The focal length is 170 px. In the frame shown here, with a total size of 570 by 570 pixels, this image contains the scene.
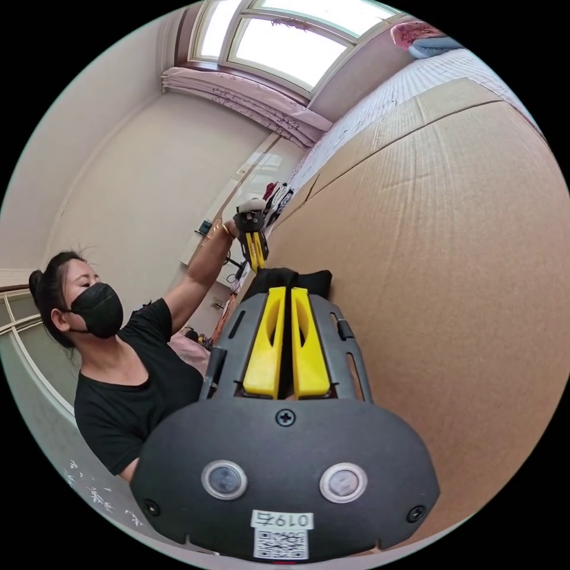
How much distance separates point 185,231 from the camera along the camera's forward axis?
2.57m

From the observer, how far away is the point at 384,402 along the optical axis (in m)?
0.16

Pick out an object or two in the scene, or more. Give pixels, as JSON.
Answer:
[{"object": "window", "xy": [285, 42]}, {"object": "black cloth", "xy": [288, 279]}, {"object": "cardboard sheet", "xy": [445, 267]}]

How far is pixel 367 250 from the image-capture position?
315 millimetres

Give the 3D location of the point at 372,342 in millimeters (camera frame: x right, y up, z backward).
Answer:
(131, -76, -219)

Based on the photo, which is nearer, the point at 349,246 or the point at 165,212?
the point at 349,246

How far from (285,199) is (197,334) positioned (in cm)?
258.4

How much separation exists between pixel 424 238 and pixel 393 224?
88 mm

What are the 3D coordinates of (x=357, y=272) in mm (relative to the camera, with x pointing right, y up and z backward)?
(150, 37, -317)

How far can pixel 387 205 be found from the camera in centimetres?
30.7

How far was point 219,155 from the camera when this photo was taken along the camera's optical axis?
2.59m

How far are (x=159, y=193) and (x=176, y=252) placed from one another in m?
1.25

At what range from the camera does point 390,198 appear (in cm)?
30.6

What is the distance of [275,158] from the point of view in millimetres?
2892

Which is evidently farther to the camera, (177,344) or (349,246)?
(177,344)

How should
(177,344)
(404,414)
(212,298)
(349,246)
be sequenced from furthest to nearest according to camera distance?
(212,298)
(177,344)
(349,246)
(404,414)

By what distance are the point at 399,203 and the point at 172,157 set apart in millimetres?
4023

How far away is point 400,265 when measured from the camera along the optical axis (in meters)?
0.23
